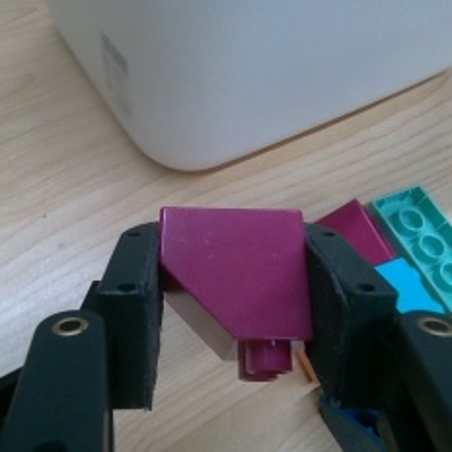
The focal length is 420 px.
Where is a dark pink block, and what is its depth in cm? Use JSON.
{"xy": [349, 219], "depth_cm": 18.5}
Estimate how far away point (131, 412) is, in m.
0.164
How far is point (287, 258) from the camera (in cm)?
9.4
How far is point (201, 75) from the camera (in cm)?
15.8
